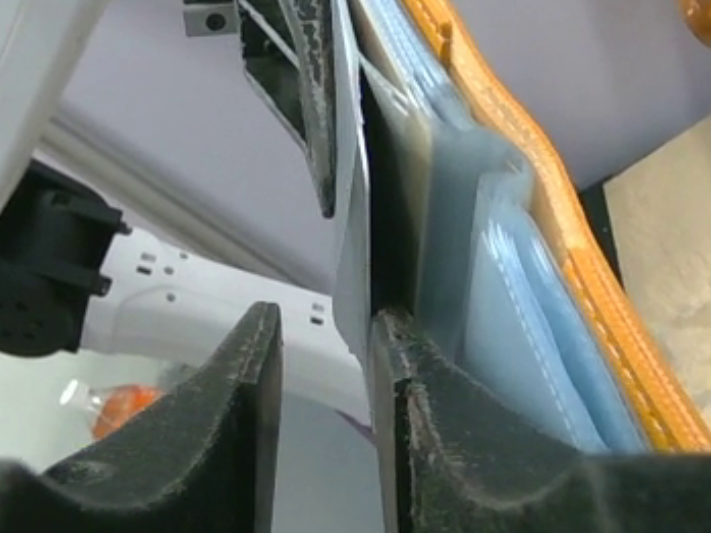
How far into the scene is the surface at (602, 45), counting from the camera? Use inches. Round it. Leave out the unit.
26
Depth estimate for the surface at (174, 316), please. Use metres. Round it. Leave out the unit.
0.45
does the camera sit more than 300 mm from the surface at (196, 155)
yes
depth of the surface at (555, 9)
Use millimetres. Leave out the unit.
636
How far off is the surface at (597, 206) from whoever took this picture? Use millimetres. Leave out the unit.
694
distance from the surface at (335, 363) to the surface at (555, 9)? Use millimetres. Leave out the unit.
354
